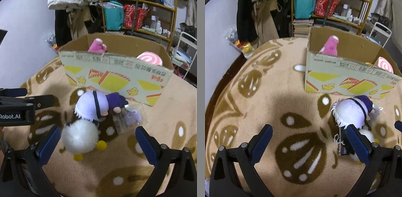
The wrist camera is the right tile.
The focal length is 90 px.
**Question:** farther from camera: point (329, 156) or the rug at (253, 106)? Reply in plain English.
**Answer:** In terms of distance to the camera, between point (329, 156) and the rug at (253, 106) the larger belongs to the rug at (253, 106).

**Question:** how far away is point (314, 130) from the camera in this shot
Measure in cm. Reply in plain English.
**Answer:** Along the camera's viewing axis, point (314, 130) is 18.5 centimeters out.

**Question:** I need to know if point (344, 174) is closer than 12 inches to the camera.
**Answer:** yes

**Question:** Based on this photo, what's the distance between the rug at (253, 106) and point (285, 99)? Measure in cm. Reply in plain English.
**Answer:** Straight-line distance, the rug at (253, 106) to point (285, 99): 8.6 centimeters.

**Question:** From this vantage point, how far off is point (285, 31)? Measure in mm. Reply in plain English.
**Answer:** Relative to the camera, point (285, 31) sits at a depth of 820 millimeters.

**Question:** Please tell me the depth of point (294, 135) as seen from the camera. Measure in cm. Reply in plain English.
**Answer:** Seen from the camera, point (294, 135) lies at a depth of 17.9 centimeters.

